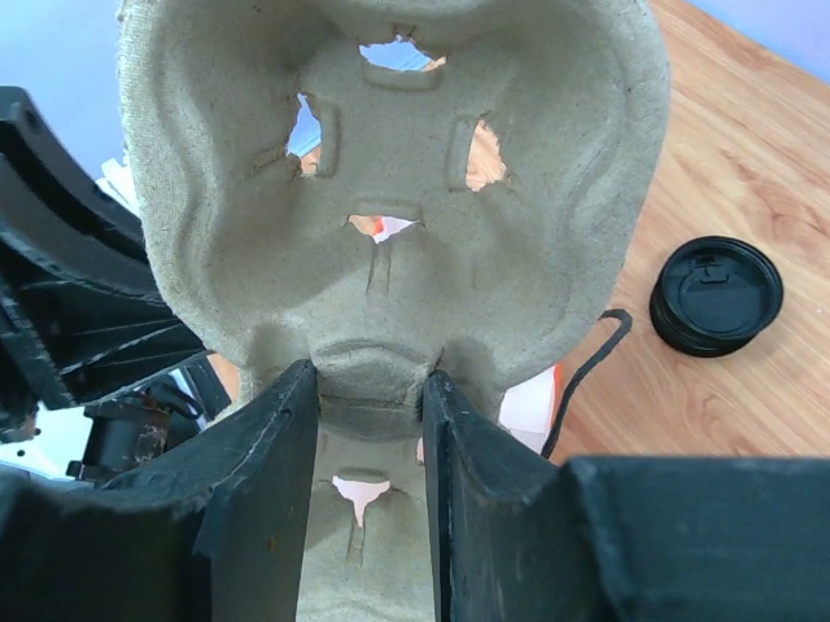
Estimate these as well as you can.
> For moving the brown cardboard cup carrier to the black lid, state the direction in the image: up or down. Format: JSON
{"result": "down"}
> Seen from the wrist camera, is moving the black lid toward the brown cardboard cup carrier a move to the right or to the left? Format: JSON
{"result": "left"}
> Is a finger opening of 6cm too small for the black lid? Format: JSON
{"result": true}
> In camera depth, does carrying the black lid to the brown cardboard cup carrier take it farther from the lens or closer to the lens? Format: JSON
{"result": "closer"}
